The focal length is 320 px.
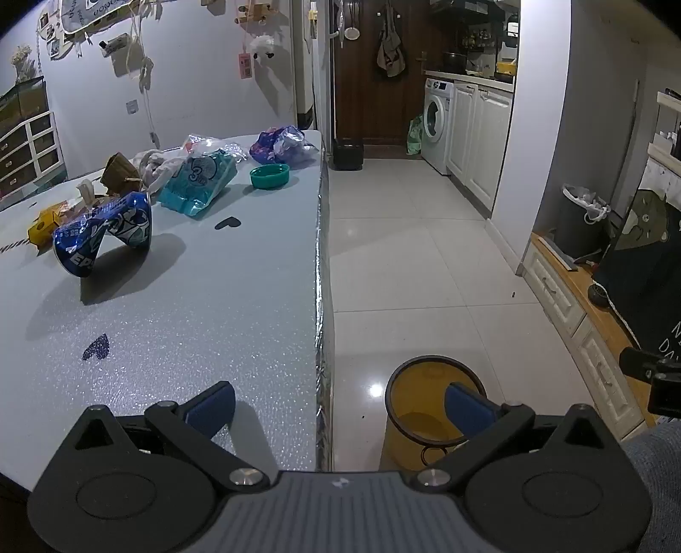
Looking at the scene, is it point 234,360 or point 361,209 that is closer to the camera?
point 234,360

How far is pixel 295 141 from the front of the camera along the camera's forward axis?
39.2 centimetres

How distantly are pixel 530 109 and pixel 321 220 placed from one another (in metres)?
1.503

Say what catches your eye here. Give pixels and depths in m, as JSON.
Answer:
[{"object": "purple wrapper", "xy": [279, 145], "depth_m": 0.395}, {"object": "green lid", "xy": [269, 175], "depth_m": 0.350}, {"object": "grey lined bin", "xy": [581, 221], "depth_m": 1.023}, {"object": "crushed blue can", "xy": [102, 229], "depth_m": 0.213}, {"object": "teal plastic bag", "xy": [200, 181], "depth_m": 0.316}, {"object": "yellow bin", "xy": [430, 409], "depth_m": 0.912}]

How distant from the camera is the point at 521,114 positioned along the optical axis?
1175 millimetres

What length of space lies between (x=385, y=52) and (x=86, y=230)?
10.682 ft

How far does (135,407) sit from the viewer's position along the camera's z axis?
147 millimetres

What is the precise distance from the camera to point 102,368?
0.167 meters

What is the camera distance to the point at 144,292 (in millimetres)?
223

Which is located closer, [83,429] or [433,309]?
[83,429]

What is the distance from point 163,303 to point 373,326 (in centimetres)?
105.1

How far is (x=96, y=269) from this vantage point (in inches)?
9.99

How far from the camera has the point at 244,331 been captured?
0.189 meters

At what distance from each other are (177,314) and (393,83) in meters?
3.310

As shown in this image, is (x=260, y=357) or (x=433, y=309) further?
(x=433, y=309)

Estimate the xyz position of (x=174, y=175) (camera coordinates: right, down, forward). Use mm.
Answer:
(-203, -167, 324)

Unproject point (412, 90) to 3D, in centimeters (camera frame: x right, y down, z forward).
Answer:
(72.4, -222.9, 258.0)

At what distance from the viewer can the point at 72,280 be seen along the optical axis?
0.243 meters
